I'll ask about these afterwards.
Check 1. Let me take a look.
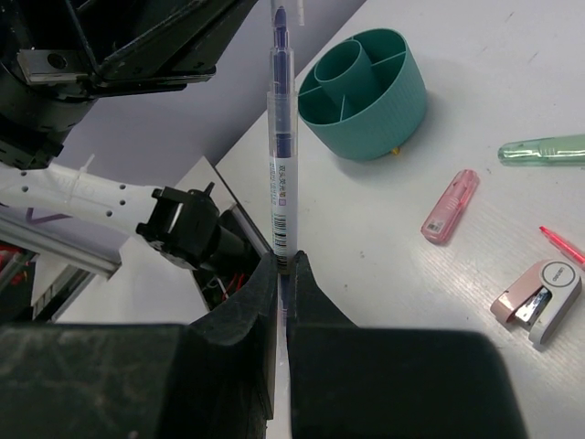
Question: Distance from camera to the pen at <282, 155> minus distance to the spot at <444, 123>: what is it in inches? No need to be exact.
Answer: roughly -12 in

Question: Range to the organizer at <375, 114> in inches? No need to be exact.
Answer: roughly 15 in

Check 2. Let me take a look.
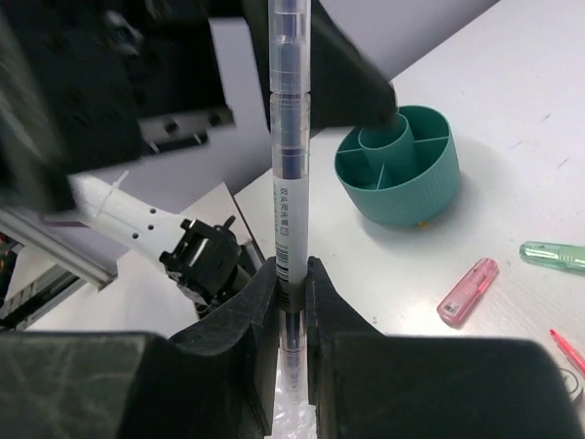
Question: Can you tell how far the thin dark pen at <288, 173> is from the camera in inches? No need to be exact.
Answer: roughly 4 in

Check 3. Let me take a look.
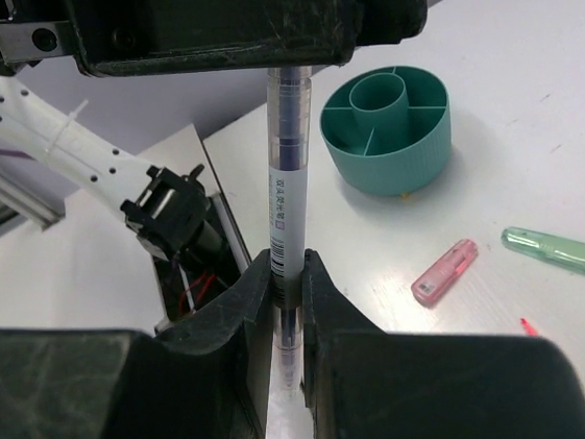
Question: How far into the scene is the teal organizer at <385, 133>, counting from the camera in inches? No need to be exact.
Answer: roughly 18 in

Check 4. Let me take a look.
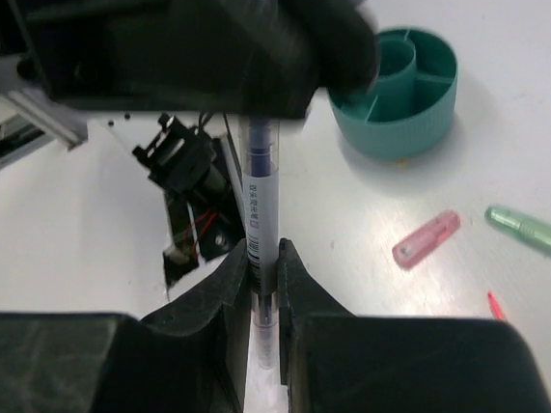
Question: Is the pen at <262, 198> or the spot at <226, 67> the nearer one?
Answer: the spot at <226, 67>

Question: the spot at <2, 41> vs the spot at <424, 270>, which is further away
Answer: the spot at <424, 270>

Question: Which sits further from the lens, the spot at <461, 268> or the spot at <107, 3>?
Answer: the spot at <461, 268>

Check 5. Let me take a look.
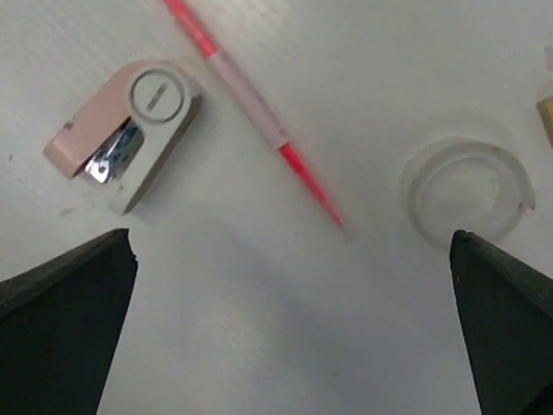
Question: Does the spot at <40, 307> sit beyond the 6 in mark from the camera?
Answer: nope

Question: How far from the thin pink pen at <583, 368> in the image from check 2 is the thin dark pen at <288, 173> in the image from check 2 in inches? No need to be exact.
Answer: roughly 14 in

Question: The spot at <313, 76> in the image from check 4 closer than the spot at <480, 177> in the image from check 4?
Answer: yep

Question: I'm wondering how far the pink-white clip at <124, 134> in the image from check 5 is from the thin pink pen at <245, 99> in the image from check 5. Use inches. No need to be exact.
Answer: roughly 2 in

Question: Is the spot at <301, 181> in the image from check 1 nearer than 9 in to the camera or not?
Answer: nope

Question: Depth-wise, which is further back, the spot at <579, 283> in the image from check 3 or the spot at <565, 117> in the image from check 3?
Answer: the spot at <565, 117> in the image from check 3

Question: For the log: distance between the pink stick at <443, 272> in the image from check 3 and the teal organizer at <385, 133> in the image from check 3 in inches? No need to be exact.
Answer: roughly 6 in

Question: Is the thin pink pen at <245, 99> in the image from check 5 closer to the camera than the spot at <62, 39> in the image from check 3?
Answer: nope

